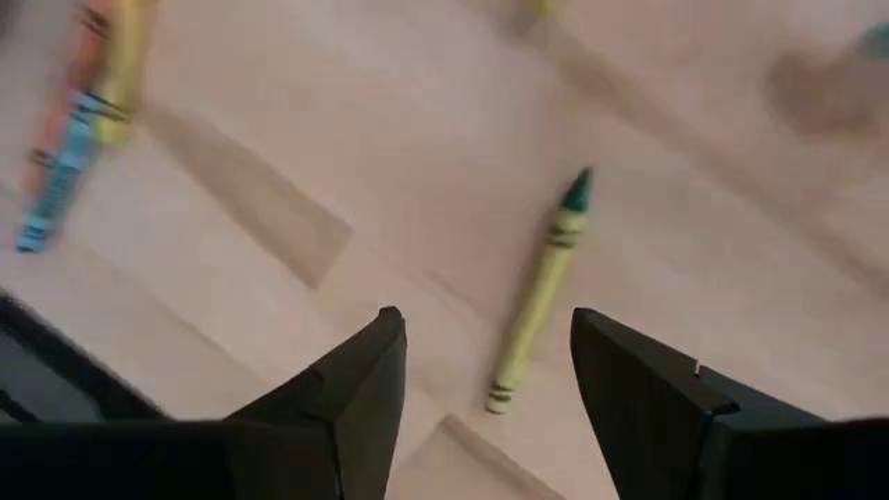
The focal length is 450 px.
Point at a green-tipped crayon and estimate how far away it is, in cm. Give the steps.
Position in the image: (538, 295)
Opposite edges: (492, 411), (591, 168)
Apparent size = √((591 - 492)² + (411 - 168)²) = 262 px
Real size ≈ 10.0 cm
Distance from the camera = focal length · real size / apparent size = 450 · 10.0 / 262 = 17.2 cm
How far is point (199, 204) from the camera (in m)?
0.180
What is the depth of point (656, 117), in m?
0.140
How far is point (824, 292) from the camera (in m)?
0.143
